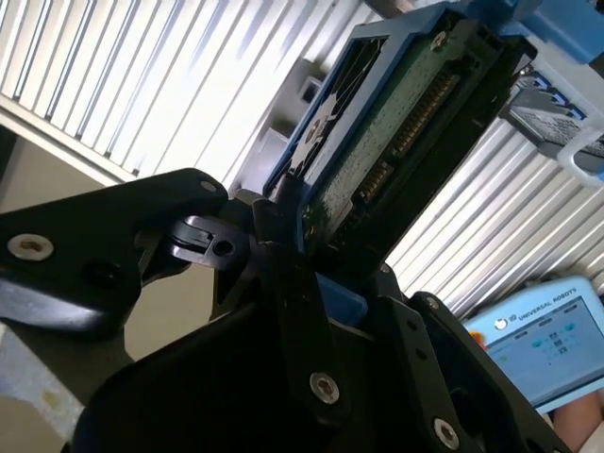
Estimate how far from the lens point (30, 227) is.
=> 6.6 cm.
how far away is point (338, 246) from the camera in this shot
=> 11.1 cm.
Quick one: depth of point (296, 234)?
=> 11.8 cm.
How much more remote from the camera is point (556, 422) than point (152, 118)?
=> 37.5 cm.
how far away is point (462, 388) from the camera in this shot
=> 9.4 cm.
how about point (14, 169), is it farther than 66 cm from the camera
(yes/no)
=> Yes.
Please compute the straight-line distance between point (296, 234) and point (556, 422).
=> 101.1 cm.
